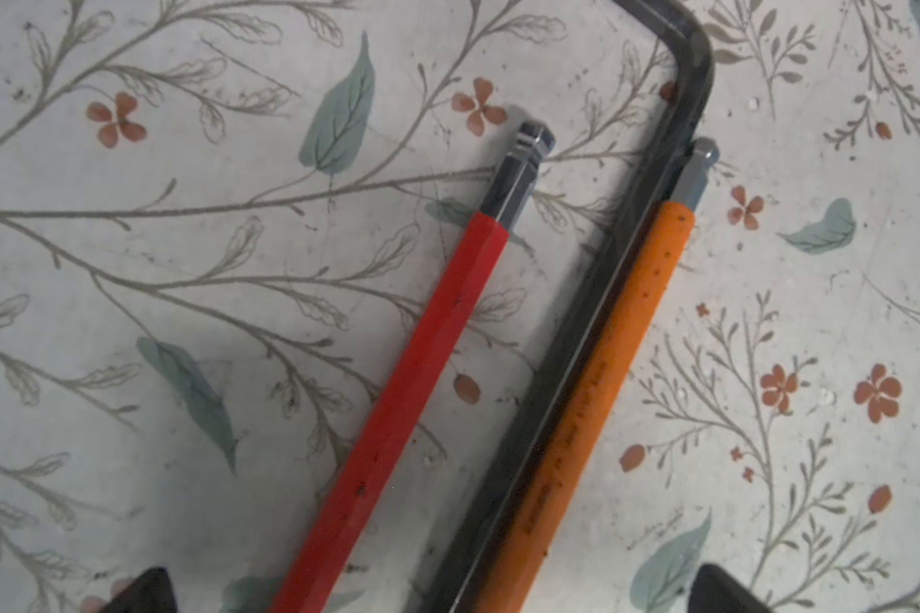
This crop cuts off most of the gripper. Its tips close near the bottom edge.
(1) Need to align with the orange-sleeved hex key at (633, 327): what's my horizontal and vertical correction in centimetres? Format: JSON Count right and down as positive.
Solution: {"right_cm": 5.3, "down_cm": -2.3}
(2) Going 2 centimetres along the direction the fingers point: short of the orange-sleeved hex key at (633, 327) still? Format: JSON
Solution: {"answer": true}
